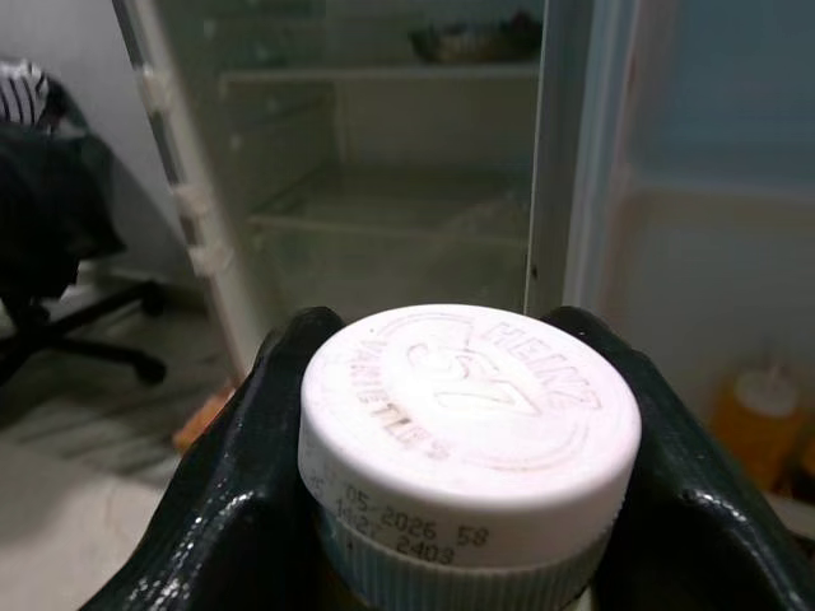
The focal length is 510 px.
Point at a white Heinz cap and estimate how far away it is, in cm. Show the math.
Pixel: (467, 409)
Edges: (298, 457), (636, 457)
Span in the image = 636 - 298 = 338 px
Actual span ≈ 3.8 cm
Distance from the camera = focal length · actual span / span in the image = 510 · 3.8 / 338 = 5.7 cm
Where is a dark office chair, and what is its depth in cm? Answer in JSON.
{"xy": [50, 253], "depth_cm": 88.4}
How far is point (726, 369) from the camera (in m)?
0.36
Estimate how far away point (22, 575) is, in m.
0.82
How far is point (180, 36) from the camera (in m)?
0.55
